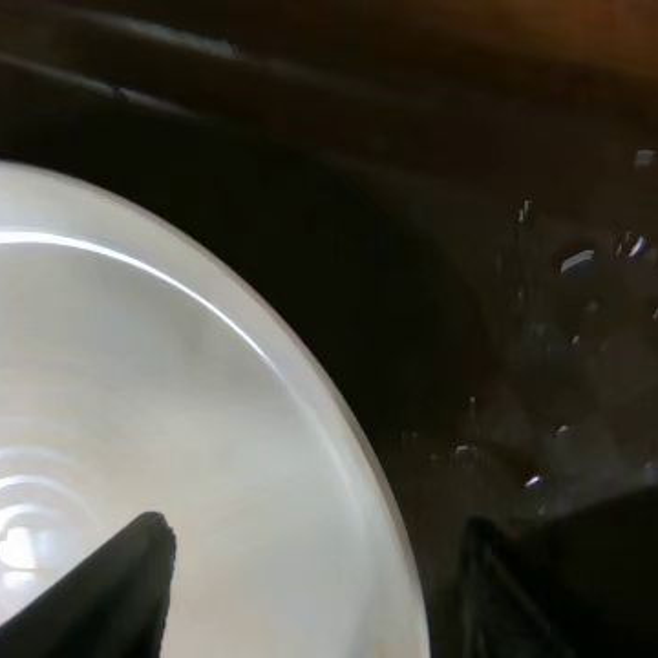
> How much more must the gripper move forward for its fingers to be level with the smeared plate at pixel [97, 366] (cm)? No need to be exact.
About 5 cm along the axis.
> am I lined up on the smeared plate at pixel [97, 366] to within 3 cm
no
